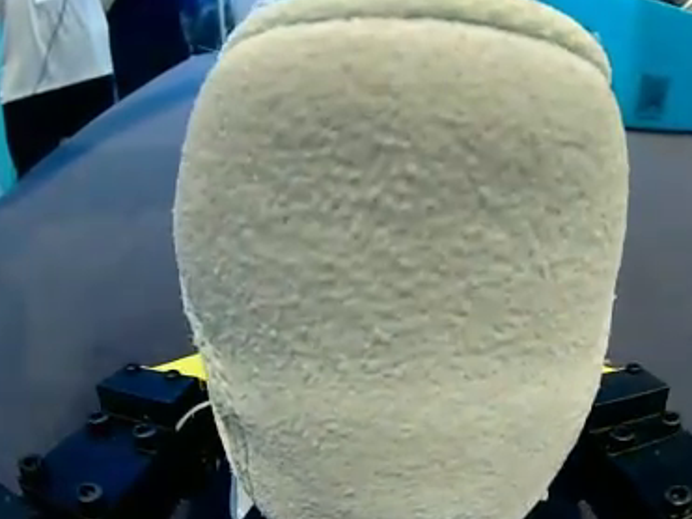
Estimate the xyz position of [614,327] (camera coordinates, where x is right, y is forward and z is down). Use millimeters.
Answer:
(114, 139, 34)

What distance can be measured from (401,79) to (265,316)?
0.03 m

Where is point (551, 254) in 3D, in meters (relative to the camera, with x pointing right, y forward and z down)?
(0.025, 0.044, 0.000)

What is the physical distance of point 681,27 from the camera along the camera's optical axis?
0.753ft

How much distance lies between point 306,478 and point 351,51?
61 millimetres

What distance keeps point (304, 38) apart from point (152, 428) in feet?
0.24

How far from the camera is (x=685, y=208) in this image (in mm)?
198

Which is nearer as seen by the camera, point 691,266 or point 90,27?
point 691,266

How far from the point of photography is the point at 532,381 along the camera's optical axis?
4.9 centimetres

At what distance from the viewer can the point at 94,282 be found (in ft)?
0.61

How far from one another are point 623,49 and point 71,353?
19.22 inches

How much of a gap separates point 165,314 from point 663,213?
0.30m

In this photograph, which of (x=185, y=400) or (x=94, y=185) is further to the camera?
(x=94, y=185)

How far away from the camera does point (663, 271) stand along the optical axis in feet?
0.52

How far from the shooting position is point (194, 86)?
1.697 ft

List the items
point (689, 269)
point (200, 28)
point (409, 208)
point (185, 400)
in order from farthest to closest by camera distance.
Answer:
point (200, 28)
point (689, 269)
point (185, 400)
point (409, 208)

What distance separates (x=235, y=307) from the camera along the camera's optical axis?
0.05 meters

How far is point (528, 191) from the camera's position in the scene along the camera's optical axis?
0.136 feet

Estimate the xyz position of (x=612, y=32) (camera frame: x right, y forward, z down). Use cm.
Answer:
(27.1, 28.2, -22.5)

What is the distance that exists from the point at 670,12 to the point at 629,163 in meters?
0.18

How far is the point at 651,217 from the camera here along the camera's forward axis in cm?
19.5

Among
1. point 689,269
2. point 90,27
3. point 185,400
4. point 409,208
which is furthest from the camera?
point 90,27

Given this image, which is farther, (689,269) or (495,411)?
(689,269)
